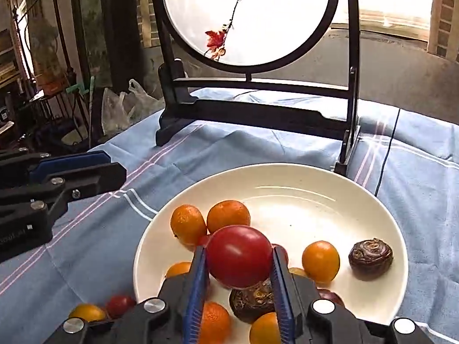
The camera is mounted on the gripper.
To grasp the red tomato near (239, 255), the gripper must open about 2.8 cm.
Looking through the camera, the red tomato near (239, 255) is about 10.7 cm away.
